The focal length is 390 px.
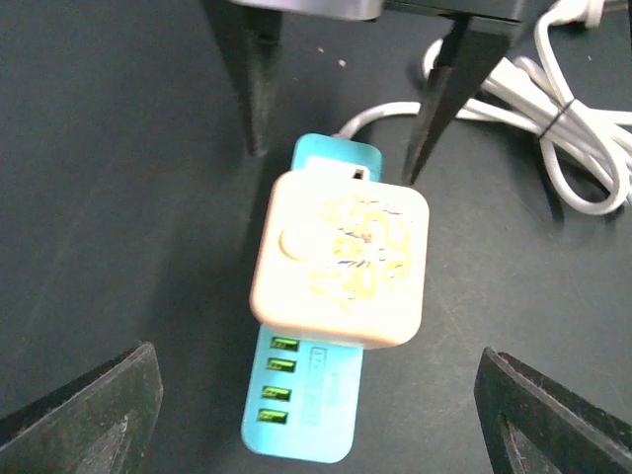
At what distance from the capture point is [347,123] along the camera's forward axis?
0.242 m

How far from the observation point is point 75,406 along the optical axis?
0.212ft

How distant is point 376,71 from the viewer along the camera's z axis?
0.864 feet

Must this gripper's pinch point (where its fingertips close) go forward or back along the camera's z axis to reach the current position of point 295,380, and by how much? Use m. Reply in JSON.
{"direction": "forward", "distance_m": 0.071}

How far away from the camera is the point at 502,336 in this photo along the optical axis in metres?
0.220

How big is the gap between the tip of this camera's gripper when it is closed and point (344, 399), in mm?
82

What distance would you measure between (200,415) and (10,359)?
0.314 ft

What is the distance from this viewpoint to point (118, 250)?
0.205 m

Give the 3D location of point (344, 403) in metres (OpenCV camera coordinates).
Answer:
(0.011, 0.074, 0.166)

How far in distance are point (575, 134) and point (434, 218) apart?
0.099 metres

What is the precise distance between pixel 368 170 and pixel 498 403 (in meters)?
0.135

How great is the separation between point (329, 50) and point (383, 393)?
0.220m

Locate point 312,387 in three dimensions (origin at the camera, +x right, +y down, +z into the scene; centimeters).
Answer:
(-0.3, 6.7, 16.6)

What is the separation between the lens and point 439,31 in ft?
0.923

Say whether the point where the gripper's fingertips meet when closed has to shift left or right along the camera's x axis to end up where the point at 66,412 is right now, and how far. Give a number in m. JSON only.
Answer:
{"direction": "left", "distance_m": 0.043}

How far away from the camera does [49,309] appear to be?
0.629 ft

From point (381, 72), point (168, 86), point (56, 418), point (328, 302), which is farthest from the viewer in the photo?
point (381, 72)

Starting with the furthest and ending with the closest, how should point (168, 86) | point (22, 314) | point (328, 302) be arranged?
point (168, 86) → point (22, 314) → point (328, 302)

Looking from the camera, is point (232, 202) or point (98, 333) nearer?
point (98, 333)

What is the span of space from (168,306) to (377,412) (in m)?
0.122

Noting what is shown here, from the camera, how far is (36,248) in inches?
7.87

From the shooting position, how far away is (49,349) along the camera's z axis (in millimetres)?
186

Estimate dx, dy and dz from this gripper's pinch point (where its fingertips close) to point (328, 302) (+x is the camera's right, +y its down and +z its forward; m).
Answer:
(0.002, -0.010, 0.030)

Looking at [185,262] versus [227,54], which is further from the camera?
[185,262]

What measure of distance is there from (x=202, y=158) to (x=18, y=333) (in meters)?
0.130

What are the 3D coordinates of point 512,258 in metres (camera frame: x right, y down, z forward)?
(0.118, 0.016, 0.234)
